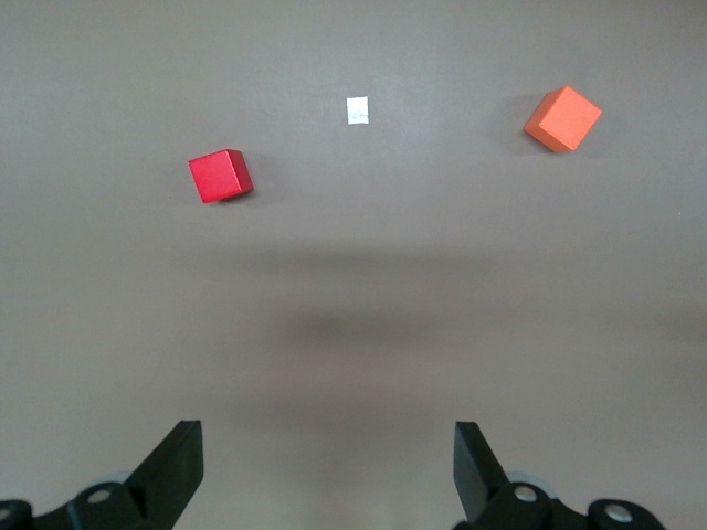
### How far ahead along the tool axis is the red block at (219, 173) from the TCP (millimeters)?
Estimated 325 millimeters.

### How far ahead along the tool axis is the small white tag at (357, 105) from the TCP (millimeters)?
Estimated 358 millimeters.

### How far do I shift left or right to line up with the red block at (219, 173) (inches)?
For the red block at (219, 173): 5.7 inches left.

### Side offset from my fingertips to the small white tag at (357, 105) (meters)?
0.010 meters right or so.

